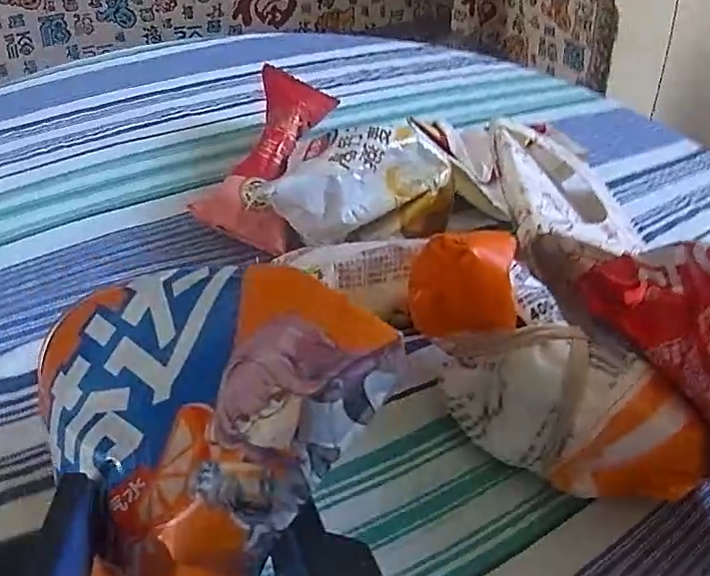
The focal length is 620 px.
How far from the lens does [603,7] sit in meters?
0.86

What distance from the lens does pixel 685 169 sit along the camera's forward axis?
34.6 cm

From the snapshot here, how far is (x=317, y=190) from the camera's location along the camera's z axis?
0.20 m

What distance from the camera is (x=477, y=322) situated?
0.16 m

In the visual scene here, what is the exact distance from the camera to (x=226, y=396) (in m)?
0.10

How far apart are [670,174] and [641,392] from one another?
243 millimetres

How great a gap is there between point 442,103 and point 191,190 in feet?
0.58

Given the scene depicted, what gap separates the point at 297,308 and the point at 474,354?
0.07m

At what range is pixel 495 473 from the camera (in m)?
0.17

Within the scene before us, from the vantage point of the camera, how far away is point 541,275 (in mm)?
171

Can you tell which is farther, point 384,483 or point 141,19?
point 141,19

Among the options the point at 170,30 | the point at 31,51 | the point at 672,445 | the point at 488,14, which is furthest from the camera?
the point at 488,14

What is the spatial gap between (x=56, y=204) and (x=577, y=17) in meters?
0.93

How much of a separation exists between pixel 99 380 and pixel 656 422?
13.7 centimetres

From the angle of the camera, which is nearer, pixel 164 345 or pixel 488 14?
pixel 164 345

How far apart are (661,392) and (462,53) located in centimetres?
35.8

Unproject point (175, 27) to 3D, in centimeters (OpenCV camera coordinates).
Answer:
(-24.9, -39.7, 83.7)

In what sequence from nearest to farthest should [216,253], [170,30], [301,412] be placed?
[301,412]
[216,253]
[170,30]

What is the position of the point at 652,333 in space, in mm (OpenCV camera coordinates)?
(83, 11, 154)

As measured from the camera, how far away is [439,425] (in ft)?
0.57

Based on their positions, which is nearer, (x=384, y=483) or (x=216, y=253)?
(x=384, y=483)

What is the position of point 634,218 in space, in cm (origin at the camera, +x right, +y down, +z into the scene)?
(14.4, -3.5, 28.6)

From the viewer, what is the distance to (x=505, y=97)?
384 mm
